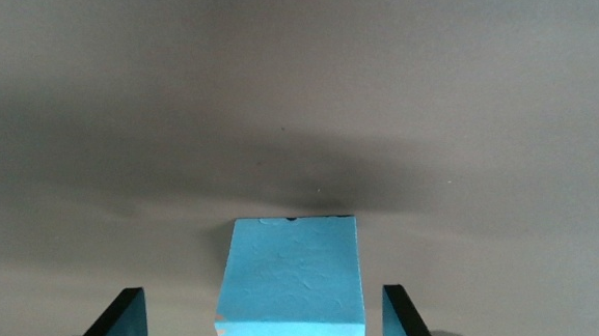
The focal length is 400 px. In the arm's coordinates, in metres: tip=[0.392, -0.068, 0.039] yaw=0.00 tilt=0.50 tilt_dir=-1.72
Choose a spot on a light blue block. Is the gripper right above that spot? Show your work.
Light blue block: at (292, 300)
Spot straight below the gripper: (277, 209)
Error right in the picture ≈ 0.010 m
Error up in the picture ≈ -0.008 m
Picture right, in the arm's axes = (cos(yaw), sin(yaw)) = (cos(0.00), sin(0.00)) = (1.000, 0.000)
Picture up, in the arm's axes = (-sin(yaw), cos(yaw)) = (0.000, 1.000)
Move = error right × picture right + error up × picture up = 0.010 × (1.000, 0.000) + (-0.008) × (0.000, 1.000) = (0.010, -0.008) m
Goal = tip + move = (0.392, -0.068) + (0.010, -0.008) = (0.402, -0.076) m
Length of the move = √(0.010² + (-0.008)²) = 0.013 m
Lined up (within 0.02 m)? 0.013 < 0.02, so yes
